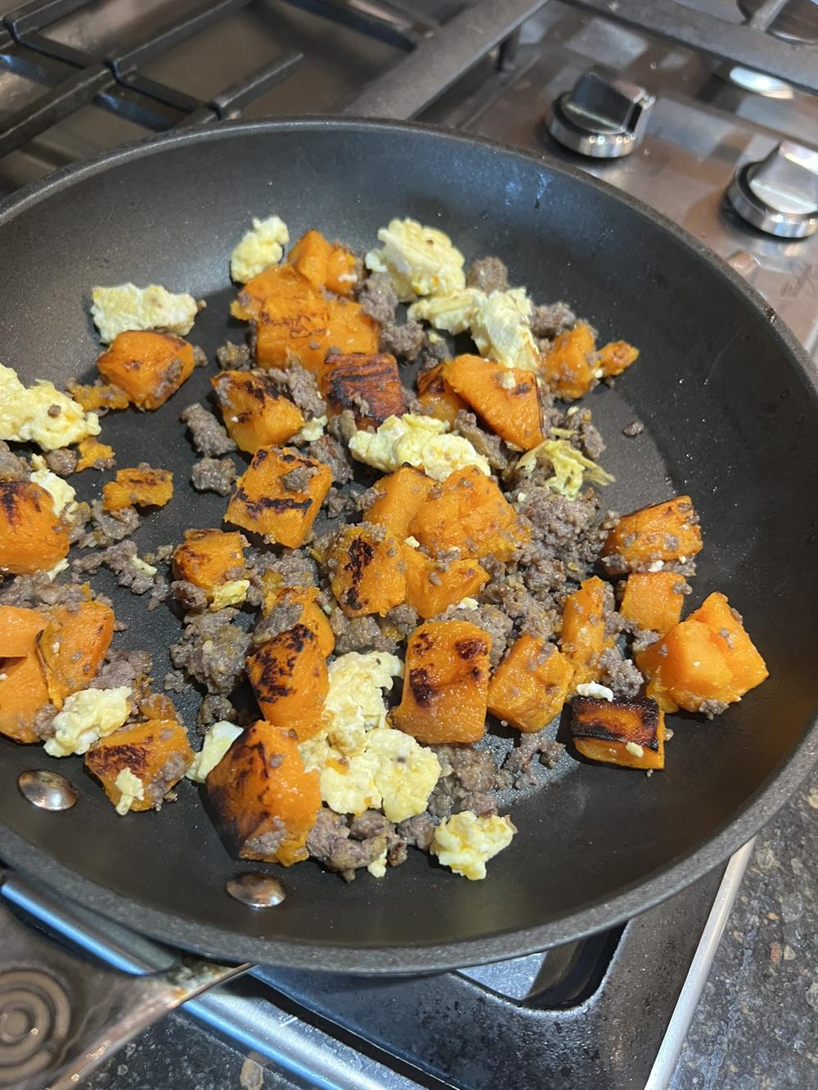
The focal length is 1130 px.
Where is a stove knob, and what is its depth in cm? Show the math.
Location: (601, 115)
Edge pixels: (549, 125), (653, 105)
Size in the image = sqrt((653 - 549)^2 + (125 - 105)^2) = 106 px
True size ≈ 4.2 cm
Distance = focal length * true size / size in the image = 1130 * 4.2 / 106 = 44.8 cm
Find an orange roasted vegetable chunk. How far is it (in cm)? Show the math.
Location: (265, 796)
Edge pixels: (255, 724), (274, 863)
Size in the image = sqrt((274 - 255)^2 + (863 - 724)^2) = 140 px
True size ≈ 3.5 cm
Distance = focal length * true size / size in the image = 1130 * 3.5 / 140 = 28.2 cm
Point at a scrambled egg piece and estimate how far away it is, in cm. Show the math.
Location: (415, 447)
Edge pixels: (350, 439), (487, 460)
Size in the image = sqrt((487 - 350)^2 + (460 - 439)^2) = 139 px
True size ≈ 4.2 cm
Distance = focal length * true size / size in the image = 1130 * 4.2 / 139 = 34.1 cm
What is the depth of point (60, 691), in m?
0.30
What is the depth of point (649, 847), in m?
0.29
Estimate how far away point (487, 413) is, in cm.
35.8
